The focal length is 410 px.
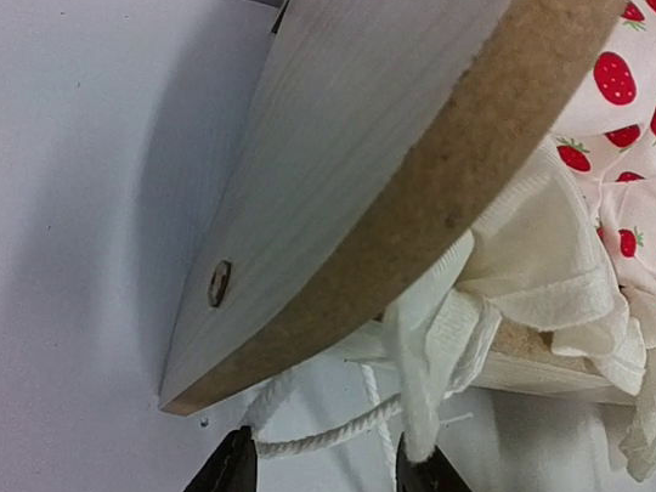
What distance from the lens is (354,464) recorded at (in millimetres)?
188

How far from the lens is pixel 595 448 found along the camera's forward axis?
0.257m

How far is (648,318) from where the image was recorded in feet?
0.447

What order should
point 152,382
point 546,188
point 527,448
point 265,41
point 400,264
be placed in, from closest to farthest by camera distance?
point 400,264 → point 546,188 → point 152,382 → point 527,448 → point 265,41

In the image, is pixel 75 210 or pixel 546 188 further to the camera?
pixel 75 210

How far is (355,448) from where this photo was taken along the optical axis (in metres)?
0.193

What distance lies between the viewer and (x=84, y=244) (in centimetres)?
18.6

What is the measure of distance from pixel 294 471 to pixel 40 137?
23.2 cm

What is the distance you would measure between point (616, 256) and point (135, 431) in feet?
0.754

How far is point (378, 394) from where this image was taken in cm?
21.1

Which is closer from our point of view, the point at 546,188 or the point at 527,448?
the point at 546,188

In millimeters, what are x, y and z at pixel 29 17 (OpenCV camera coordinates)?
(-241, -182, 237)

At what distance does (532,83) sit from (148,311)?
19.1 cm

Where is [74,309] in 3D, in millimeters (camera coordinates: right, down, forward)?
(-120, 30, 170)

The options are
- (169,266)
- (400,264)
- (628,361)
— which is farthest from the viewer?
(169,266)

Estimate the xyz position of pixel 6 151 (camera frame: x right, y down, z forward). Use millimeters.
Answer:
(-188, -54, 187)

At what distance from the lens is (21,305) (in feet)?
0.518

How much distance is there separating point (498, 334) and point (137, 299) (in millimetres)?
160

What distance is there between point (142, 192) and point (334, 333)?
18.8 centimetres

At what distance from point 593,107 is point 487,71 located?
91mm

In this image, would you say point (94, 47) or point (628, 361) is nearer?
point (628, 361)

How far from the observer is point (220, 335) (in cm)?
9.7

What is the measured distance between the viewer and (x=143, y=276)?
193 millimetres
